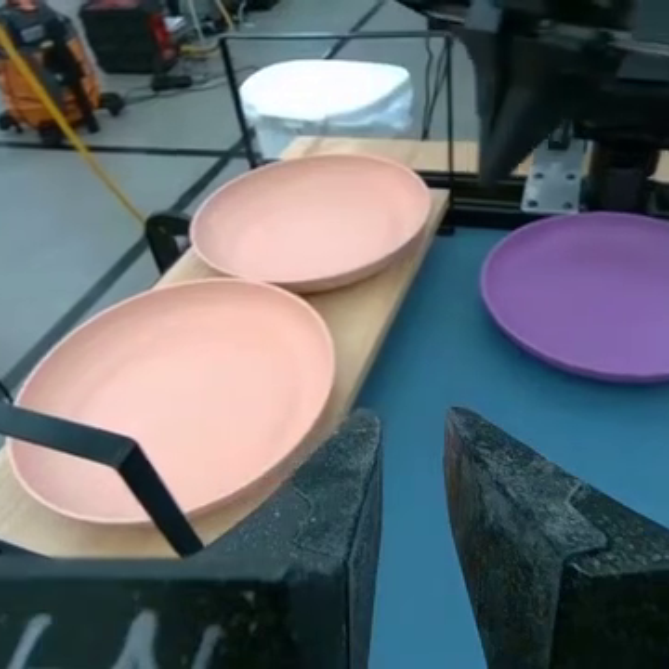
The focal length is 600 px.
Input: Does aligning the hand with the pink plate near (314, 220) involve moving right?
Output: no
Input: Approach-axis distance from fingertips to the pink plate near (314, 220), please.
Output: 17.1 inches
